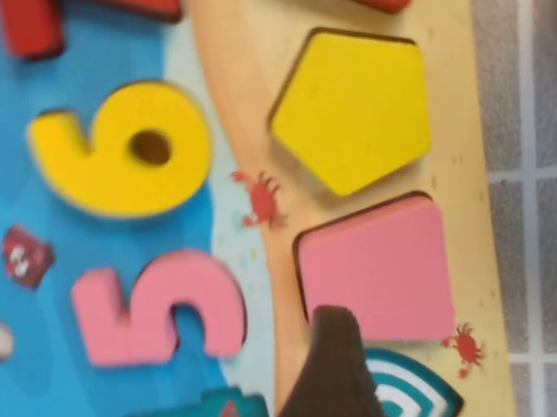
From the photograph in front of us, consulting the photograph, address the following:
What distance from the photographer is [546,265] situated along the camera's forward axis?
0.508 ft

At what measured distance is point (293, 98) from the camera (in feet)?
0.447

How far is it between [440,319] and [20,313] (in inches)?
4.01

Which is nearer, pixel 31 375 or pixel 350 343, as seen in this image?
pixel 350 343

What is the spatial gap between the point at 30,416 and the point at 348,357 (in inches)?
4.22

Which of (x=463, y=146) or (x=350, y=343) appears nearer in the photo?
(x=350, y=343)

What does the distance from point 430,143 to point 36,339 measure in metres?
0.106

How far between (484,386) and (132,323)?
8.8cm

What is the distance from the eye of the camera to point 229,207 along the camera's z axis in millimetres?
147

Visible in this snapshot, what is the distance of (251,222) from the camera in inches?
5.82

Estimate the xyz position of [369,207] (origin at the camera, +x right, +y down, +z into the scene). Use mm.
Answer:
(21, 0, 147)

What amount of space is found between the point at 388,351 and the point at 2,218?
0.325ft

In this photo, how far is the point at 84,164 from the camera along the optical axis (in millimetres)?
138

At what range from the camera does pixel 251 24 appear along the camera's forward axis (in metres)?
0.139

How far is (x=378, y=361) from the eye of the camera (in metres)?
0.158

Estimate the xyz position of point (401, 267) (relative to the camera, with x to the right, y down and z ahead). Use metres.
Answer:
(0.028, 0.013, 0.142)

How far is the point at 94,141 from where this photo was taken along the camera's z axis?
0.449 feet

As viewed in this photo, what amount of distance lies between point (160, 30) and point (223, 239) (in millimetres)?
49

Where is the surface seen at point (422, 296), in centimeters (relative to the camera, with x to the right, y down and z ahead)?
(3.3, 2.0, 14.3)

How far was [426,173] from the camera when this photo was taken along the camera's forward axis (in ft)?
0.477

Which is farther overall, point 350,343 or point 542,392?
point 542,392
